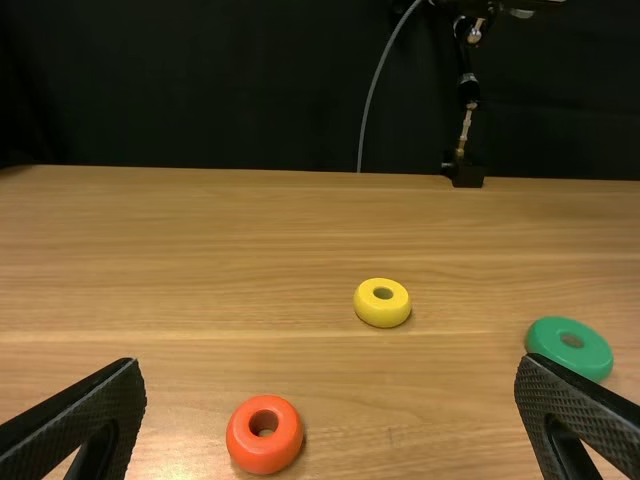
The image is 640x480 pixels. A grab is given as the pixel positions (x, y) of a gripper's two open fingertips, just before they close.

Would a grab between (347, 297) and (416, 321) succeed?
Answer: Yes

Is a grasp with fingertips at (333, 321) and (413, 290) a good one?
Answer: Yes

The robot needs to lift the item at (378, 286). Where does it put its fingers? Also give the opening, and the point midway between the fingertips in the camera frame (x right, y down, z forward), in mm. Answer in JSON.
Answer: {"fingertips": [[340, 301], [421, 317]], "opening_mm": 69, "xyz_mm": [48, 60, 332]}

